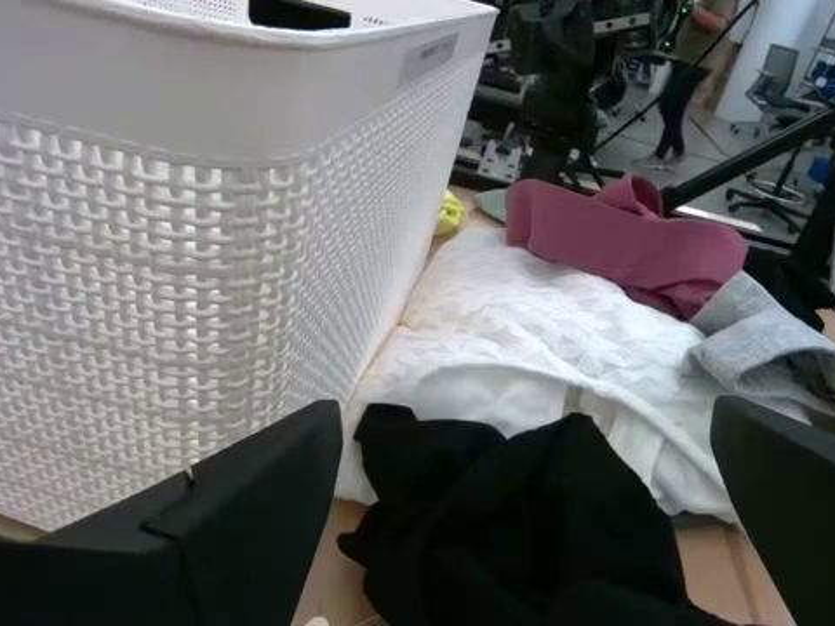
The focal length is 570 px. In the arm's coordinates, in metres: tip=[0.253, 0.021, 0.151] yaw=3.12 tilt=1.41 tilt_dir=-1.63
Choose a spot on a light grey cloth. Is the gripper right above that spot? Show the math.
Light grey cloth: at (776, 364)
Where the gripper would land: below the image
Error right in the image ≈ 0.152 m
Error up in the image ≈ 0.139 m
Image right, in the arm's axes = (cos(yaw), sin(yaw)) = (cos(3.12), sin(3.12)) = (-1.000, 0.022)
Image up, in the arm's axes = (-sin(yaw), cos(yaw)) = (-0.022, -1.000)
Move = error right · image right + error up · image up = 0.152 · (-1.000, 0.022) + 0.139 · (-0.022, -1.000) = (-0.155, -0.136) m
New position = tip + move = (0.253, 0.021) + (-0.155, -0.136) = (0.098, -0.115) m
Length of the move = √((-0.155)² + (-0.136)²) = 0.206 m
Lined up (within 0.02 m)? 0.206 ≥ 0.02, so no
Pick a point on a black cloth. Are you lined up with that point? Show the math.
Black cloth: at (514, 532)
Where the gripper would land: below the image
Error right in the image ≈ 0.031 m
Error up in the image ≈ 0.071 m
Image right, in the arm's axes = (cos(yaw), sin(yaw)) = (cos(3.12), sin(3.12)) = (-1.000, 0.022)
Image up, in the arm's axes = (-sin(yaw), cos(yaw)) = (-0.022, -1.000)
Move = error right · image right + error up · image up = 0.031 · (-1.000, 0.022) + 0.071 · (-0.022, -1.000) = (-0.033, -0.070) m
New position = tip + move = (0.253, 0.021) + (-0.033, -0.070) = (0.220, -0.049) m
Length of the move = √((-0.033)² + (-0.070)²) = 0.077 m
Lined up (within 0.02 m)? 0.077 ≥ 0.02, so no
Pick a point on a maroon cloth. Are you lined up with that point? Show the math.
Maroon cloth: at (602, 233)
Where the gripper would land: below the image
Error right in the image ≈ 0.111 m
Error up in the image ≈ 0.336 m
Image right, in the arm's axes = (cos(yaw), sin(yaw)) = (cos(3.12), sin(3.12)) = (-1.000, 0.022)
Image up, in the arm's axes = (-sin(yaw), cos(yaw)) = (-0.022, -1.000)
Move = error right · image right + error up · image up = 0.111 · (-1.000, 0.022) + 0.336 · (-0.022, -1.000) = (-0.118, -0.334) m
New position = tip + move = (0.253, 0.021) + (-0.118, -0.334) = (0.135, -0.313) m
Length of the move = √((-0.118)² + (-0.334)²) = 0.354 m
Lined up (within 0.02 m)? 0.354 ≥ 0.02, so no
